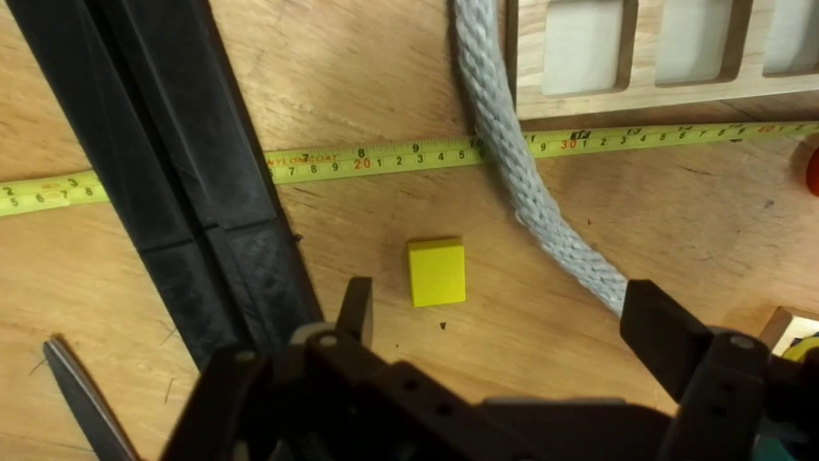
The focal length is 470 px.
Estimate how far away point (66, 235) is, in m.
0.216
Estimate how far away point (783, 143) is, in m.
0.236
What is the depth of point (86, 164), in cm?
20.4
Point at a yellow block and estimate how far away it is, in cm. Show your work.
Location: (437, 272)
Edge pixels: (434, 238), (439, 305)
Size in the image = sqrt((439 - 434)**2 + (305 - 238)**2) = 67 px
Real size ~ 3.5 cm
Distance from the camera = focal length * real size / size in the image = 470 * 3.5 / 67 = 24.6 cm
